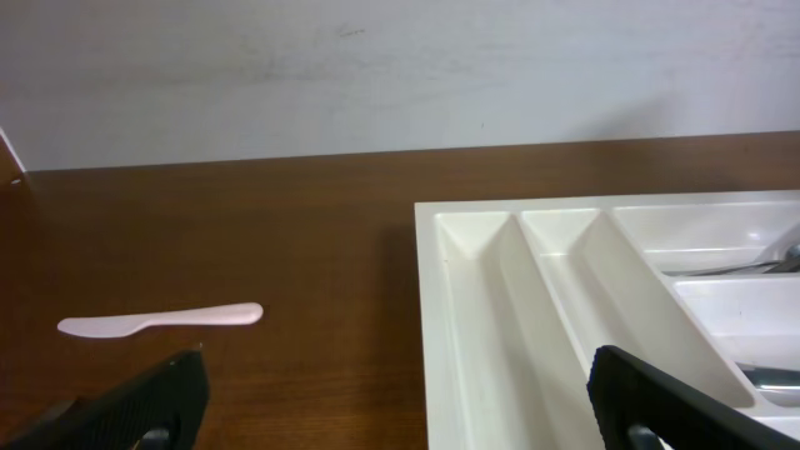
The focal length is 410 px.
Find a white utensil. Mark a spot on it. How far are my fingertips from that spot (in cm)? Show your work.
Where the fingertips would meet: pixel (397, 369), depth ≈ 9.5 cm
White utensil: pixel (243, 313), depth ≈ 34.0 cm
Forward = object depth − fingertip depth = 34.0 − 9.5 = 24.5 cm
Right of the fingertips ≈ -13.3 cm
Down from the fingertips ≈ 3.9 cm
Total distance = √(forward² + right² + down²) = √(24.5² + (-13.3)² + 3.9²) = 28.1 cm
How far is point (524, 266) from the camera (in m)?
0.337
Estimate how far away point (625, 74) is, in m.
0.573
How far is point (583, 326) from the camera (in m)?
0.322
